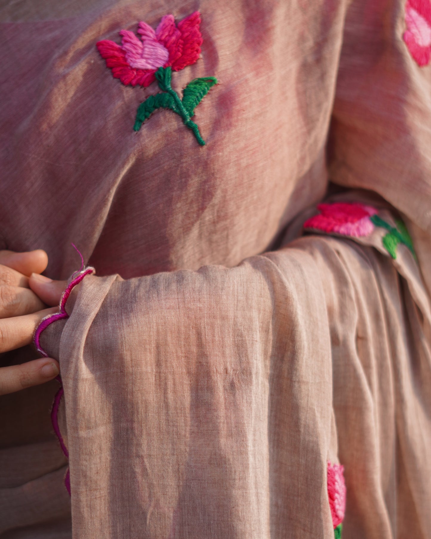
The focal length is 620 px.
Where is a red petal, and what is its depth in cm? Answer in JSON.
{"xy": [189, 41], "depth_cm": 33.5}
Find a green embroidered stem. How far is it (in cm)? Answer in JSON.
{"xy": [180, 108], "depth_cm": 32.7}
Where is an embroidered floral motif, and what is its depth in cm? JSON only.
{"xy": [160, 65], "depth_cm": 33.2}
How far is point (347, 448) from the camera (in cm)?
33.7
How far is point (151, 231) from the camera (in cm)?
34.5
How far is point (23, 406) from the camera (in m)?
0.36
